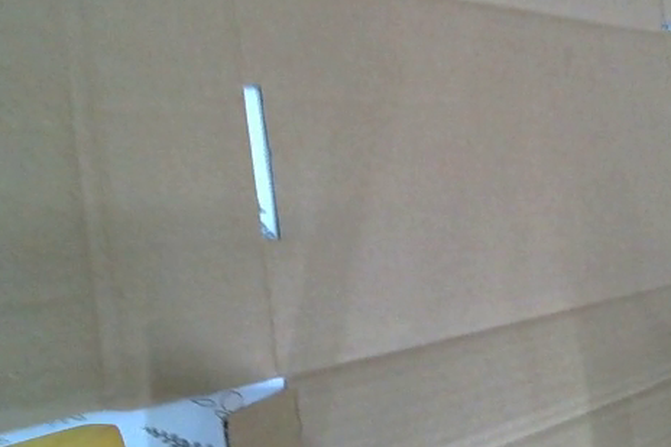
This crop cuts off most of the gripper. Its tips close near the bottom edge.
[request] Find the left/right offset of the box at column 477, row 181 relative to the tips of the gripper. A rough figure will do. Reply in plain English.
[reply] For the fingers to line up with the box at column 477, row 181, the hand should shift 4 centimeters to the right.
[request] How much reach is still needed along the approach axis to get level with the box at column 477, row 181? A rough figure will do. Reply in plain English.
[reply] Moving straight along its axis, the tool tip reaches the level of the box at column 477, row 181 after 18 centimeters.
